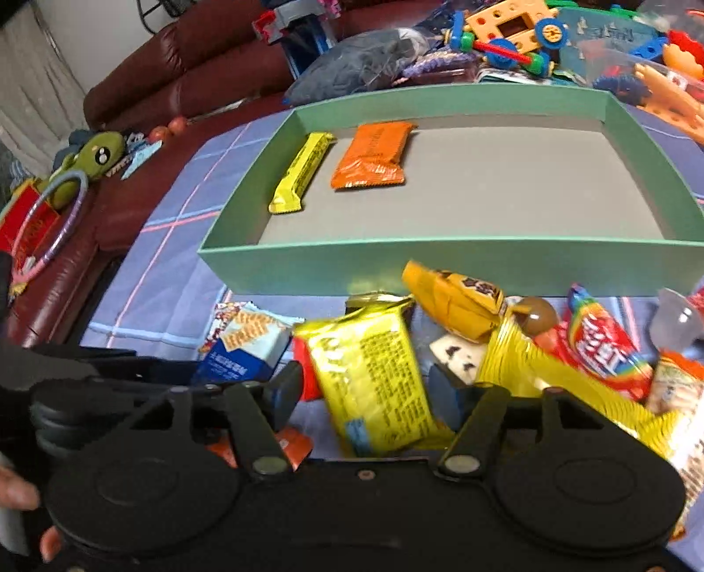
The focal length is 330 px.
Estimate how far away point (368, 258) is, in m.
0.199
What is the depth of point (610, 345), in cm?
14.5
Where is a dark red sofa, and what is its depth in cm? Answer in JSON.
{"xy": [198, 53], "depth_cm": 90.9}
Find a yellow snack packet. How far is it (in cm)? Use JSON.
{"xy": [374, 379], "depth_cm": 15.7}
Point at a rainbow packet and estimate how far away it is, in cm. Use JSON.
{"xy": [594, 343], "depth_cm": 14.8}
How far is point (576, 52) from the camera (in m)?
0.440
